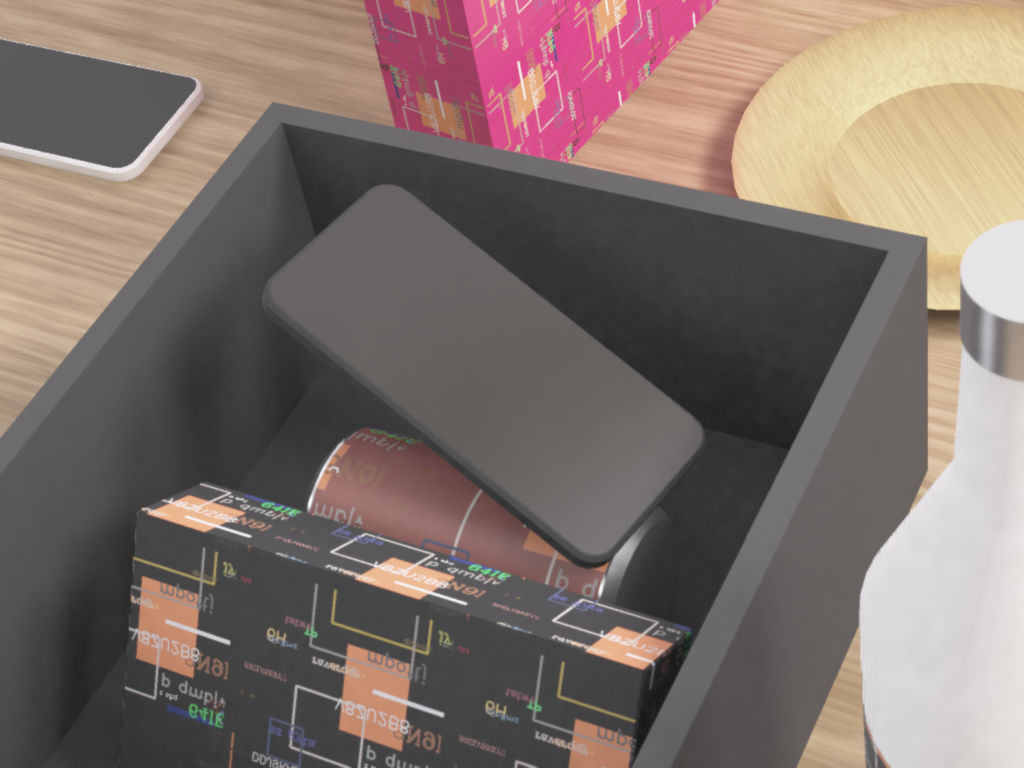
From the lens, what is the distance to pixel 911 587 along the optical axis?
465 millimetres

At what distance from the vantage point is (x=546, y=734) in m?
0.609

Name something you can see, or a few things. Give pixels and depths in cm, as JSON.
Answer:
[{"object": "phone", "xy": [486, 374], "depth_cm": 67.8}]

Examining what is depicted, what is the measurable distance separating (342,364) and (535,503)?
0.260 ft

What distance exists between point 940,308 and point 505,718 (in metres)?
0.280

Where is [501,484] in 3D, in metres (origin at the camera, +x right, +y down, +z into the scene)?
(-0.003, 0.033, 0.659)

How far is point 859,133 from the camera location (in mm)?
885

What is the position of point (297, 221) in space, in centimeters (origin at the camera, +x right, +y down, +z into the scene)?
(-8.4, -6.4, 79.2)

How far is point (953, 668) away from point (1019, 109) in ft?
1.559

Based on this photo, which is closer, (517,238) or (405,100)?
(517,238)

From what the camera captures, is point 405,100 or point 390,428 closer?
point 390,428

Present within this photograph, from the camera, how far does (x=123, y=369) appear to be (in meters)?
0.710

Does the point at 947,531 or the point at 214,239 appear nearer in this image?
the point at 947,531

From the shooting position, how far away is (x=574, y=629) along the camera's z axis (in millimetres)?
611

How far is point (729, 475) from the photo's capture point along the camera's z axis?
0.766 m

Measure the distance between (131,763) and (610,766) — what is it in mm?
181

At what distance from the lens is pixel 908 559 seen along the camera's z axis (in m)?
0.468

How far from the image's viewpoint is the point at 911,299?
67.0cm
